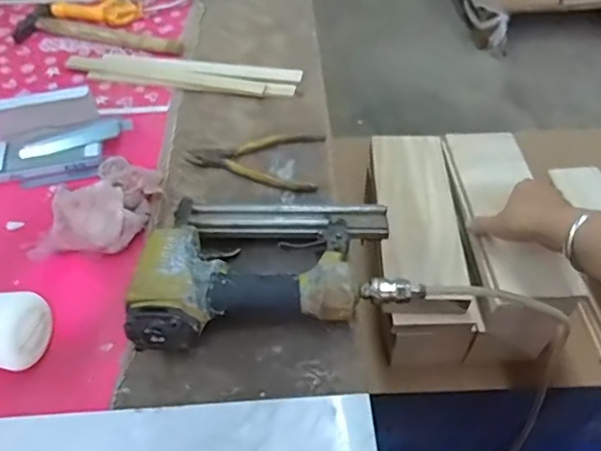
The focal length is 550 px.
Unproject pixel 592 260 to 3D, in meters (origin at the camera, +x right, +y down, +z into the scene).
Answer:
(0.262, 0.032, 0.495)

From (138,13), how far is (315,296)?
572 millimetres

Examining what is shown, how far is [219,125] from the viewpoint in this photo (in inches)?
26.97

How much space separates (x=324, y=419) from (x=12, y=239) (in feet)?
1.25

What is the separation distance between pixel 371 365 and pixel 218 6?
579 millimetres

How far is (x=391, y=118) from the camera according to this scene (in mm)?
1765

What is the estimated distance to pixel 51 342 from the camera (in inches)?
19.82

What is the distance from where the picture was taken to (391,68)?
176.3 centimetres

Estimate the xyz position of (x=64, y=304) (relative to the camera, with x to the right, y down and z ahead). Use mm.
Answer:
(-226, 76, 528)

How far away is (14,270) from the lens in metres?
0.56

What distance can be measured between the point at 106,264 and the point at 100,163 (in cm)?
14.1

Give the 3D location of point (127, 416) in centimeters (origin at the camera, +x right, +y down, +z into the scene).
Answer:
(-13.8, 15.3, 44.0)

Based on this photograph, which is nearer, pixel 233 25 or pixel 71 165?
pixel 71 165

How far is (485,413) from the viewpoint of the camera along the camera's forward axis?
919 mm

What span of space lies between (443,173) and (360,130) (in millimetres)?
995

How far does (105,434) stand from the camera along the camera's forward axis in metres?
0.43

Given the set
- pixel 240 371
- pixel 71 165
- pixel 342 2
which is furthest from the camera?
pixel 342 2

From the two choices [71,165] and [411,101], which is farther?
[411,101]

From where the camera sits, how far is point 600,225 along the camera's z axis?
0.50m

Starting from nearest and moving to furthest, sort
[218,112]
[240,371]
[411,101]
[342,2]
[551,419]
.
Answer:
[240,371], [218,112], [551,419], [411,101], [342,2]

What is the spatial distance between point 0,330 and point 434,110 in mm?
1531

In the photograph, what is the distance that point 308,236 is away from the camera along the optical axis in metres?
0.54

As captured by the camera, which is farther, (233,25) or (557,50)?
(557,50)
